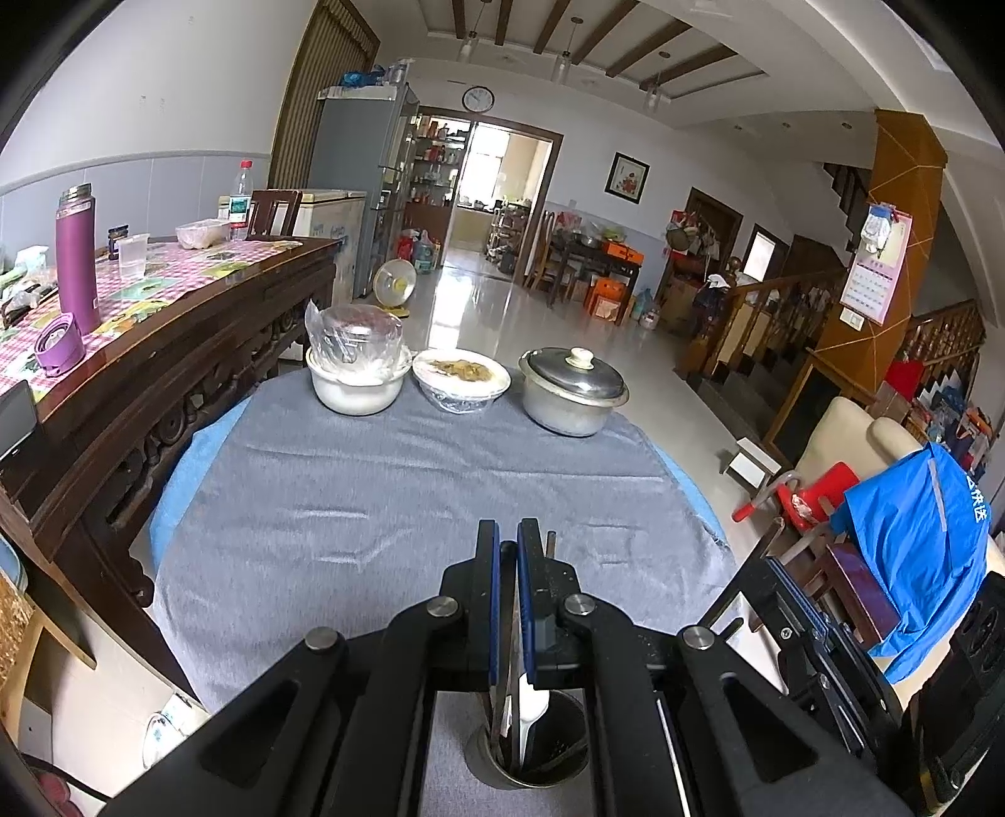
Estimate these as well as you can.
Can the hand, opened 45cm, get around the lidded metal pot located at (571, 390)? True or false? true
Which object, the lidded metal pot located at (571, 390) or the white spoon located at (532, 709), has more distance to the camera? the lidded metal pot
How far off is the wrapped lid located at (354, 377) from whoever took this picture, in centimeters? 54.9cm
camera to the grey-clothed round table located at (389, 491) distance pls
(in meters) 0.494m
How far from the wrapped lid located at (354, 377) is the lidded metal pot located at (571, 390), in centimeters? 36.0cm
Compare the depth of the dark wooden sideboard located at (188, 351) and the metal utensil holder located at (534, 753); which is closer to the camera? the metal utensil holder
